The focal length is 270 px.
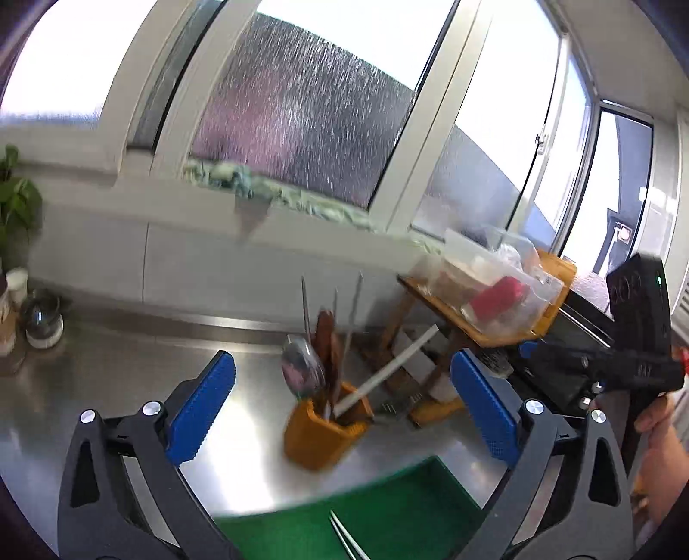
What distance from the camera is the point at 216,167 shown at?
31.3 centimetres

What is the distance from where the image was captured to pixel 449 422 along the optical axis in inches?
17.42

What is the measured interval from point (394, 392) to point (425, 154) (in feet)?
1.54

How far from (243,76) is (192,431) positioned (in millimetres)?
411

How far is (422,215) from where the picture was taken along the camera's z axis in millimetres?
553

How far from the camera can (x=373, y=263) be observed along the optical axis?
0.50 metres

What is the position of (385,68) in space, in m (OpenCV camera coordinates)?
(0.071, -0.367, 0.353)

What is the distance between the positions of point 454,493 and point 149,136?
63.1 cm

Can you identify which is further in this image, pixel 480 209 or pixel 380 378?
pixel 480 209

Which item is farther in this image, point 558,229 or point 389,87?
point 558,229

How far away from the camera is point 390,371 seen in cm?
29.4

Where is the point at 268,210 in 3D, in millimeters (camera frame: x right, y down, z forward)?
(-109, -98, 362)

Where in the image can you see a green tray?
(388, 513)

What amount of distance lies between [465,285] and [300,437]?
37.3 cm

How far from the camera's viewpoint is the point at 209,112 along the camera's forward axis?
0.29 meters

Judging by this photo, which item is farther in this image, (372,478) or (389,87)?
(389,87)

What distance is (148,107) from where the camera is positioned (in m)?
0.22

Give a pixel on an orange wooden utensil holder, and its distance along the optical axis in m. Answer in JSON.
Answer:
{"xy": [321, 433], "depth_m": 0.241}

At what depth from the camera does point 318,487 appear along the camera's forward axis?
9.74 inches
